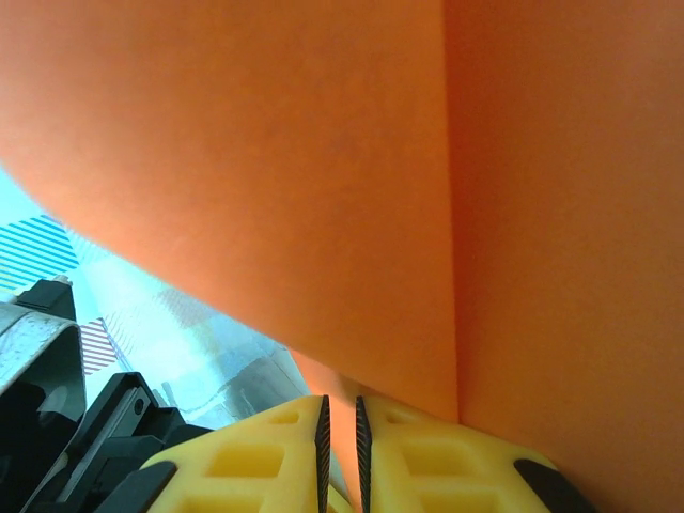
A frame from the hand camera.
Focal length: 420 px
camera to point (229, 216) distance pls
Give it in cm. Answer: 6.9 centimetres.
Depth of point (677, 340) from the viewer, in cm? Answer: 4.4 centimetres.
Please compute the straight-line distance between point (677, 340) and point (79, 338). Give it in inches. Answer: 4.8 inches.
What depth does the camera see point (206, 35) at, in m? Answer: 0.057 metres.
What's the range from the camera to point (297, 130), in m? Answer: 0.062 metres.
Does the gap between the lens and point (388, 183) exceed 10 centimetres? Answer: No.
